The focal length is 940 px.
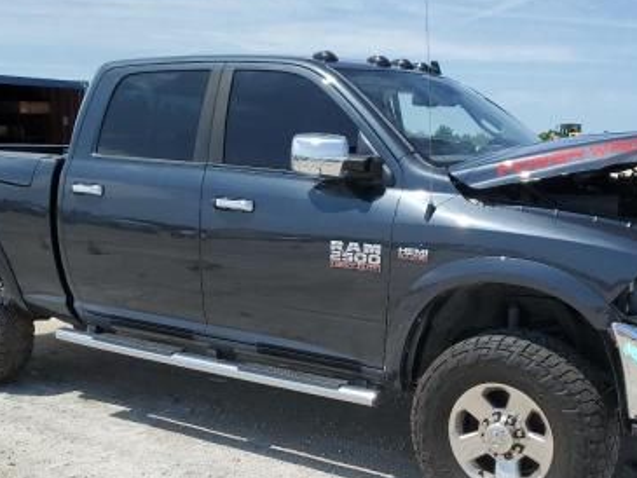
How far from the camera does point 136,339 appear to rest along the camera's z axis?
539 cm

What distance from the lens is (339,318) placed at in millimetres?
4430

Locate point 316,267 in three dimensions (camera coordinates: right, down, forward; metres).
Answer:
(-0.01, 0.14, 4.46)

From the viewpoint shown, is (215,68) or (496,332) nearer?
(496,332)

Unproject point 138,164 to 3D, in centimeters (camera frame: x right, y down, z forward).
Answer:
(-99, -41, 524)

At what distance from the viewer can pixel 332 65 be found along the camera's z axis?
4.81 m

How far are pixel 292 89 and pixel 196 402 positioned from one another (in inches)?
84.9

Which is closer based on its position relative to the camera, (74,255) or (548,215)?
(548,215)

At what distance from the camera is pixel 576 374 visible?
375 centimetres

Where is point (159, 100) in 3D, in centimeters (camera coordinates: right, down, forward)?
(-89, -77, 534)

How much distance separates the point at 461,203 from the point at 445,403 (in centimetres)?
88

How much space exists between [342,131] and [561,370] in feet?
5.22

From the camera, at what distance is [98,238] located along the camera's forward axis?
17.5 ft

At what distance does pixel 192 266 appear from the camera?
4938 mm

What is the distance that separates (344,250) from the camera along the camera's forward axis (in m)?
4.35

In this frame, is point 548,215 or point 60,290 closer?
point 548,215

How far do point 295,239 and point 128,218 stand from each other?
45.0 inches

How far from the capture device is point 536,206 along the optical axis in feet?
13.1

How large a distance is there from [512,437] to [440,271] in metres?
0.77

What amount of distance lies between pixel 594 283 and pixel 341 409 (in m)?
2.37

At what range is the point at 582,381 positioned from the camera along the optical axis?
3740 millimetres
